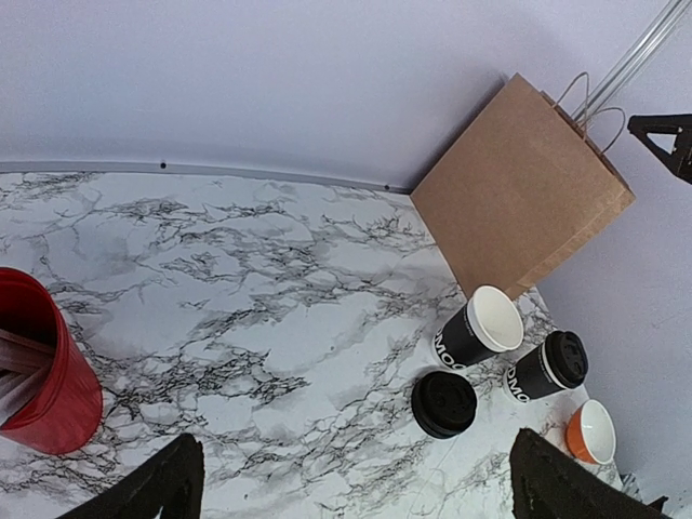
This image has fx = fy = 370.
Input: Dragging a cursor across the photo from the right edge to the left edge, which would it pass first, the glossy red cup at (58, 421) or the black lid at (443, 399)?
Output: the black lid
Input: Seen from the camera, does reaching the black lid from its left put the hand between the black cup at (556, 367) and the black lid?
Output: no
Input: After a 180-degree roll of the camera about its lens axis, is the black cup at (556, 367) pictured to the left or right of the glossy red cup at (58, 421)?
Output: left
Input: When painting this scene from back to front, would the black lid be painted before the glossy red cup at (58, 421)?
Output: yes
